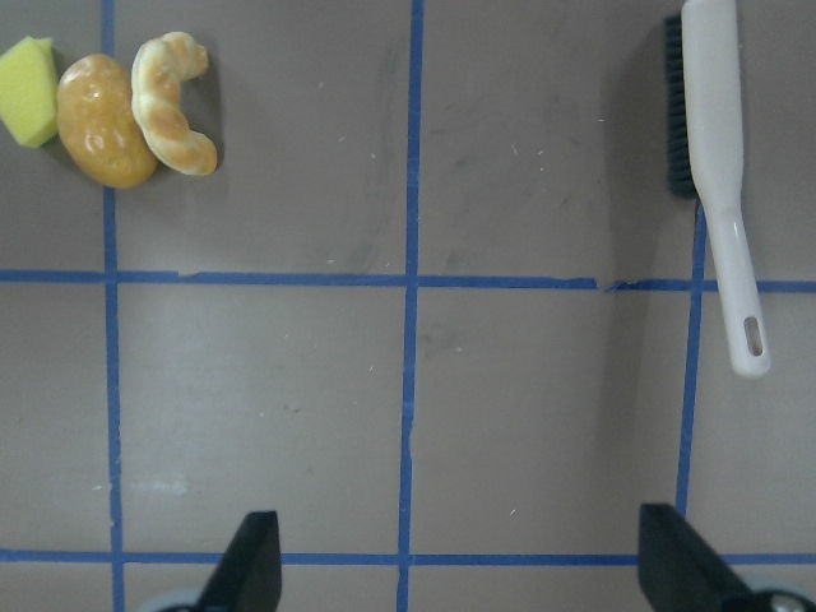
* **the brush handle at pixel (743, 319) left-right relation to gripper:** Right
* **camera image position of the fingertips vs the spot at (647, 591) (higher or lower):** Higher
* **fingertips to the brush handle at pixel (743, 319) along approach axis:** 25.6 centimeters
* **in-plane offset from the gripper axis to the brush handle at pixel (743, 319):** Right: 21.7 centimeters, up: 2.4 centimeters
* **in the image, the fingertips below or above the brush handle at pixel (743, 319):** Below
